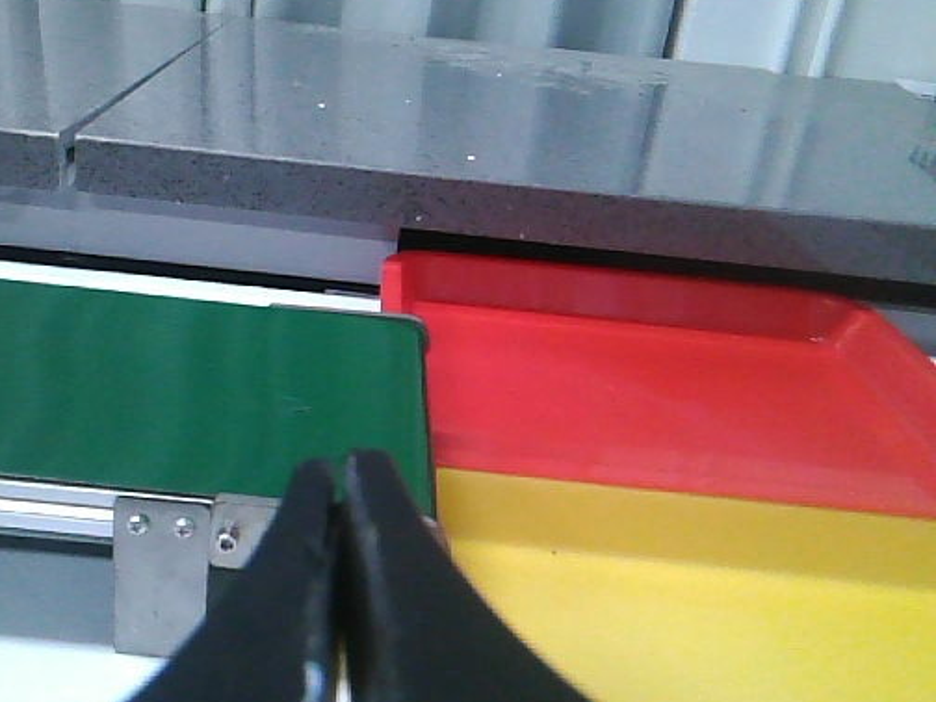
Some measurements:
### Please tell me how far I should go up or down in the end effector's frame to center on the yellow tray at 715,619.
Shift 18.8 centimeters down.

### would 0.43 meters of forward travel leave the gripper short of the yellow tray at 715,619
no

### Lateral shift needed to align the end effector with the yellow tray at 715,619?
My estimate is 14.8 centimeters right.

